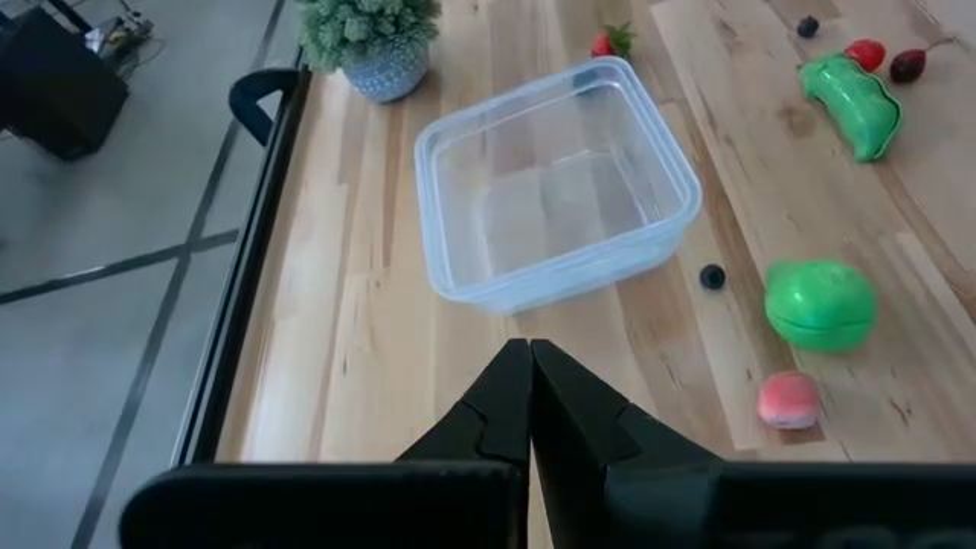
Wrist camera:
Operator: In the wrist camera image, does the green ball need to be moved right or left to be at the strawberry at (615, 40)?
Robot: Left.
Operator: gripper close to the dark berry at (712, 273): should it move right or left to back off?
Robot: Left.
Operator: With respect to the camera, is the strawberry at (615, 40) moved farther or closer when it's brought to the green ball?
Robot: Closer.
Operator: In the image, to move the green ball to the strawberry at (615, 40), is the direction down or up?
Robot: Up.
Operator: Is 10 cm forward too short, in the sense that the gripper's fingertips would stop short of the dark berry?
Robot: Yes.
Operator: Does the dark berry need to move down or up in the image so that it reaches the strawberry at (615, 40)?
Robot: Up.
